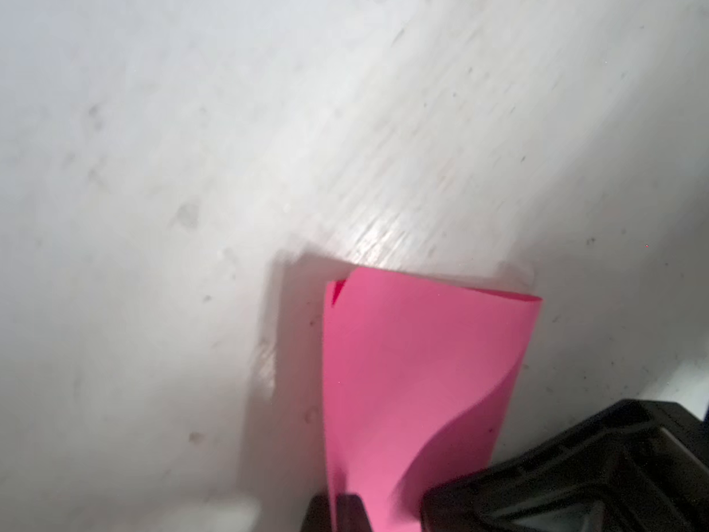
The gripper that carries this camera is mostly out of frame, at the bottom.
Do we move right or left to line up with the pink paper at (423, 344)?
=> Right.
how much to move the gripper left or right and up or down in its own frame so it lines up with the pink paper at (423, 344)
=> 2.1 cm to the right, 3.5 cm up.
